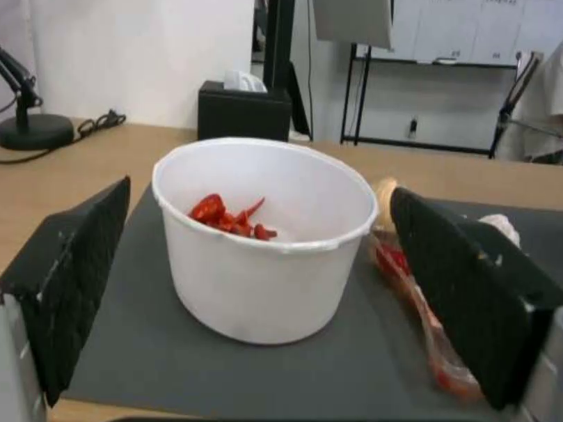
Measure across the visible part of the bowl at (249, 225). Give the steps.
Physical size ~ 21.6 cm
Edges: (207, 326), (285, 143)
Apparent size = sqrt((285 - 207)**2 + (326 - 143)**2) = 199 px
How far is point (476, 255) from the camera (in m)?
0.081
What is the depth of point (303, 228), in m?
0.426
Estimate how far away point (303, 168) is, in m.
0.430
